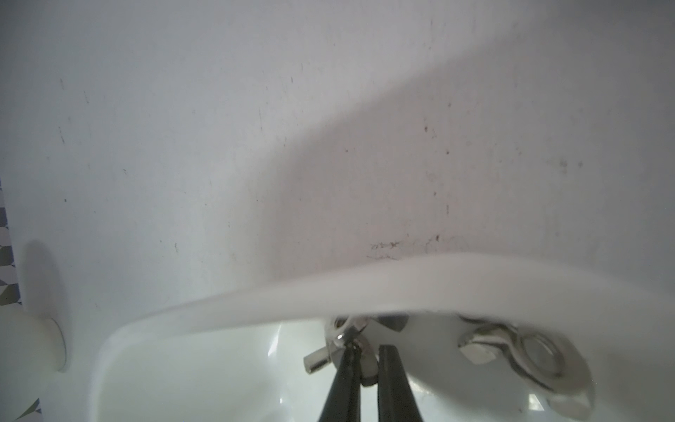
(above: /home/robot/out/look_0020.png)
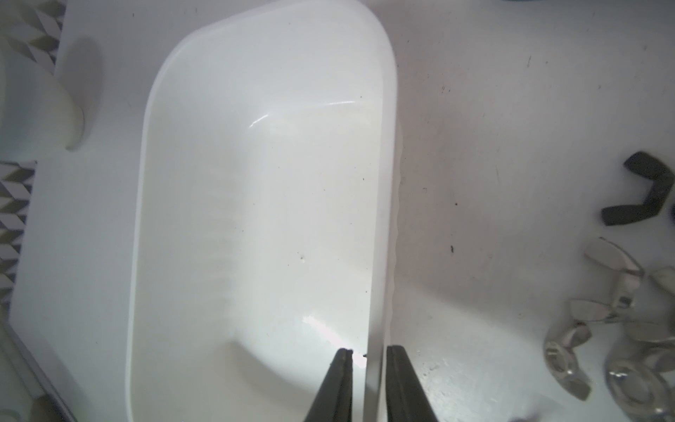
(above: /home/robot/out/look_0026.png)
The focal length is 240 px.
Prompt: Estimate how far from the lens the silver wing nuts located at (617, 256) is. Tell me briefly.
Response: It's about 0.109 metres away.

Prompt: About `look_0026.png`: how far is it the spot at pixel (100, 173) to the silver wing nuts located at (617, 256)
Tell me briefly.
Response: I get 0.461 metres.

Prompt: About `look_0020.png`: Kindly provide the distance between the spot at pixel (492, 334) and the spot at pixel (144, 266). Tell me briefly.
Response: Looks like 0.212 metres.

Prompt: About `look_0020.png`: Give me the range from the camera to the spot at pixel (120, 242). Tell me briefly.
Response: That's 0.179 metres.

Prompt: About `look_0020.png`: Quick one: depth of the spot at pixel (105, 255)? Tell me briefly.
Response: 0.191 metres.

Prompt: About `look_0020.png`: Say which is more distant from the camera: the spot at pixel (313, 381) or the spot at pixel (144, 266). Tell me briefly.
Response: The spot at pixel (144, 266) is the farther one.

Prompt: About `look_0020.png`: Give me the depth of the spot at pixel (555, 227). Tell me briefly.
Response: The depth is 0.075 metres.

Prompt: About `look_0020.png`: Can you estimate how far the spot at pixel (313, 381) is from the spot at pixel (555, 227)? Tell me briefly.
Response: About 0.117 metres.

